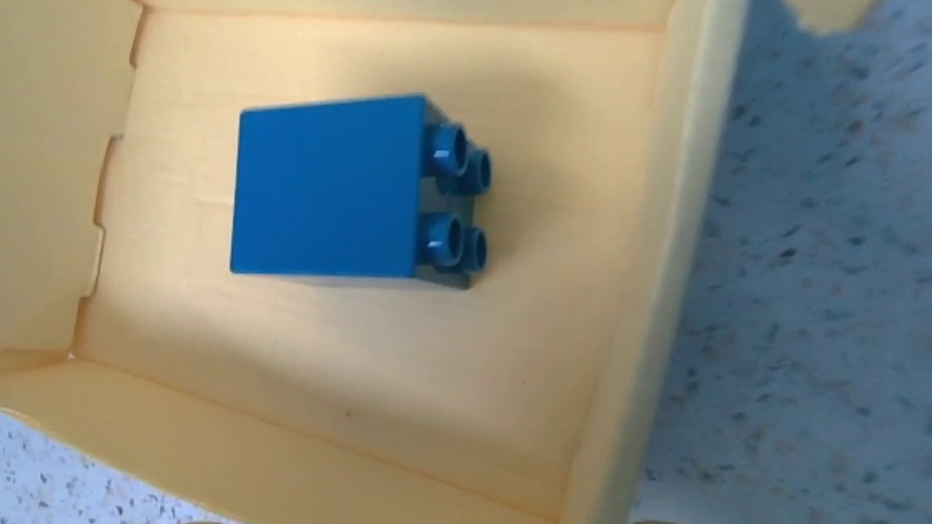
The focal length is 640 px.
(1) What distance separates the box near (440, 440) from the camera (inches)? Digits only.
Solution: 5.4
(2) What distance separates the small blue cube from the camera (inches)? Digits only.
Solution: 4.3
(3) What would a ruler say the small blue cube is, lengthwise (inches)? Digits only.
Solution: 1.9
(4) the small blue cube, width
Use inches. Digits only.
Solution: 1.2
